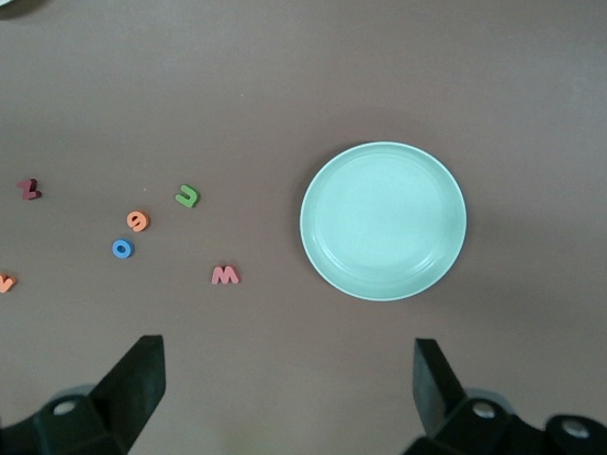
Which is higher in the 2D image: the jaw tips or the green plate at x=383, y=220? the green plate at x=383, y=220
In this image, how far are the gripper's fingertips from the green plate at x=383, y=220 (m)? 0.375 m
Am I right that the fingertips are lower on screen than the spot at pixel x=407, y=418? no
